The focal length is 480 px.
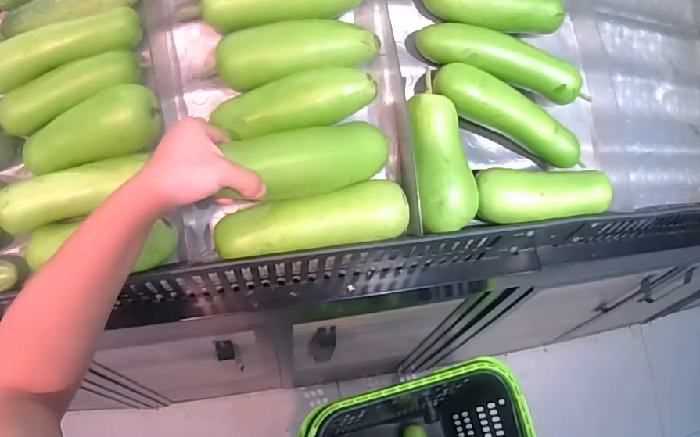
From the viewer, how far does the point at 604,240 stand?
0.717 m

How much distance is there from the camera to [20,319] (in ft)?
0.942

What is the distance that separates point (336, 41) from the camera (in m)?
0.546

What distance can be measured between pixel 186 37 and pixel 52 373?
46.4 cm

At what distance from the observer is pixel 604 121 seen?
69.7 cm

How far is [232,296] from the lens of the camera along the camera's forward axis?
0.615m

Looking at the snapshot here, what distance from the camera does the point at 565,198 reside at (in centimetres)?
59.6

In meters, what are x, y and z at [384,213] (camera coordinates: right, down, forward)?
(0.040, -0.005, 0.545)

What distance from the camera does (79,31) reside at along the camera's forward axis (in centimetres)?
48.3

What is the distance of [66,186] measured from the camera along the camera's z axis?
478 millimetres

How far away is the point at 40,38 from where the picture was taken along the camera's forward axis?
18.71 inches

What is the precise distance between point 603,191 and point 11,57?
0.798 meters

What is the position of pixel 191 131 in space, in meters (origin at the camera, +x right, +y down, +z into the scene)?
(-0.139, -0.081, 0.409)

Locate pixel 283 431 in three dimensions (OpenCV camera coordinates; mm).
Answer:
(-184, 618, 1285)
